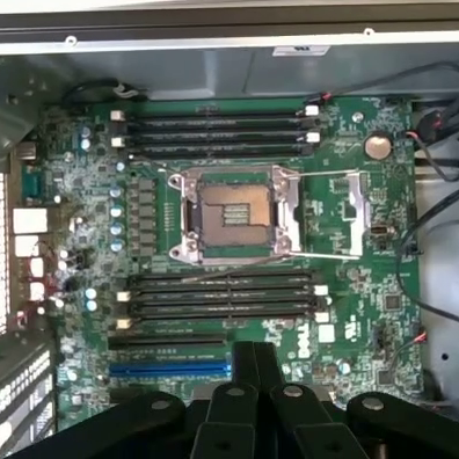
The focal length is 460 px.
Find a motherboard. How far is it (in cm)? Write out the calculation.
Position in the image: (215, 224)
Opposite edges: (22, 267), (392, 250)
Span in pixels = sqrt((392 - 22)^2 + (267 - 250)^2) = 370 px
True span ≈ 28.5 cm
Depth = focal length * true span / span in pixels = 460 * 28.5 / 370 = 35.4 cm
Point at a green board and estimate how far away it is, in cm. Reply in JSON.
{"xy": [372, 320], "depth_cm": 35.6}
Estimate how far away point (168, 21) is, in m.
0.209
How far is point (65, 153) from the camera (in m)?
0.359
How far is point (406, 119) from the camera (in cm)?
36.2
